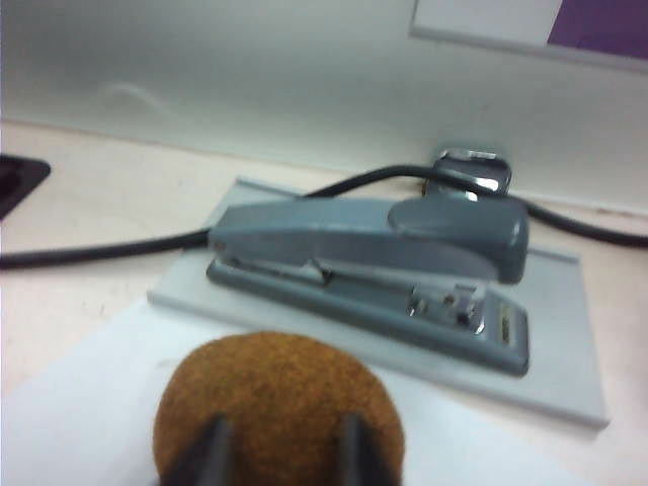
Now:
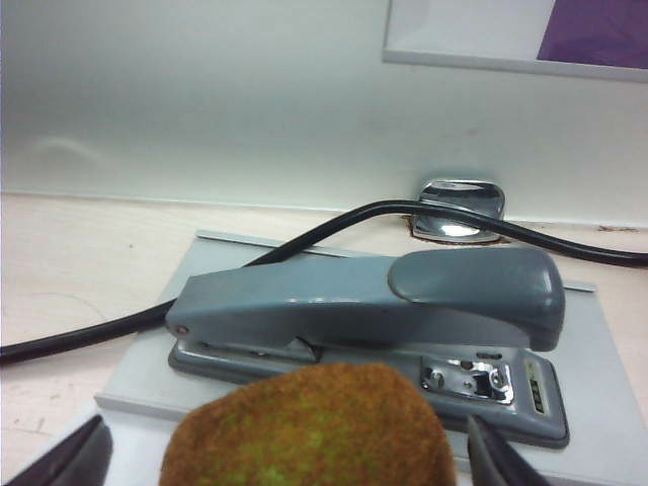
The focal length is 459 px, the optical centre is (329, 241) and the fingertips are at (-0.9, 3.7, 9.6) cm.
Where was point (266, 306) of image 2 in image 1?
[288, 229]
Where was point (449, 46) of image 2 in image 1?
[469, 25]
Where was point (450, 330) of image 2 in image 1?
[432, 261]
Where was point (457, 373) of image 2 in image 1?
[440, 305]
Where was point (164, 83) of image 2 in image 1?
[218, 43]
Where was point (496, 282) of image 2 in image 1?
[474, 223]
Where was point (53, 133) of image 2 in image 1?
[121, 80]
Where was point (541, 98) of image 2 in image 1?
[550, 81]
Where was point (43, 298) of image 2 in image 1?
[106, 216]
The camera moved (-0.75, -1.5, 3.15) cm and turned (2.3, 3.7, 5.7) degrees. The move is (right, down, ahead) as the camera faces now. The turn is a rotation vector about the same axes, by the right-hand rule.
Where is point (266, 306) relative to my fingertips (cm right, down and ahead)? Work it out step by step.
In image 1: (288, 229)
Lens distortion: small
Corrected for the turn = (288, 229) rotated by (-2.3, -3.7, -5.7) degrees = (258, 253)
Shift in y = 253 - 306 = -53 px
Pixels from centre = 253 - 241 = 12 px
Depth = (focal length × move down - pixels from centre × move ahead) / shift = (459 × (-1.5) - 12 × 3.15) / (-53) = (-688.5 - 37.8) / (-53) = -726.3 / (-53) = 13.7 cm
Right of the camera = (x - centre x) × depth / focal length = (266 - 329) × 13.7 / 459 = -1.9 cm
Down from the camera = (y - centre y) × depth / focal length = (306 - 241) × 13.7 / 459 = 1.9 cm
Offset = (right, down, depth) - fingertips = (-1.9, 1.9, 13.7) - (-0.9, 3.7, 9.6) = (-1.0, -1.8, 4.1) cm
Between the fingers? no
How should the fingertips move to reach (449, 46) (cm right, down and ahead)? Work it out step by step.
In image 1: (469, 25)
Lens distortion: small
Corrected for the turn = (469, 25) rotated by (-2.3, -3.7, -5.7) degrees = (415, 39)
Shift in x = 415 - 449 = -34 px
Pixels from centre = 415 - 329 = 86 px
Depth = (focal length × move right - pixels from centre × move ahead) / shift = (459 × (-0.75) - 86 × 3.15) / (-34) = (-344.25 - 270.9) / (-34) = -615.15 / (-34) = 18.1 cm
Right of the camera = (x - centre x) × depth / focal length = (449 - 329) × 18.1 / 459 = 4.7 cm
Down from the camera = (y - centre y) × depth / focal length = (46 - 241) × 18.1 / 459 = -7.7 cm
Offset = (right, down, depth) - fingertips = (4.7, -7.7, 18.1) - (-0.9, 3.7, 9.6) = (5.6, -11.4, 8.5) cm
Between the fingers? no
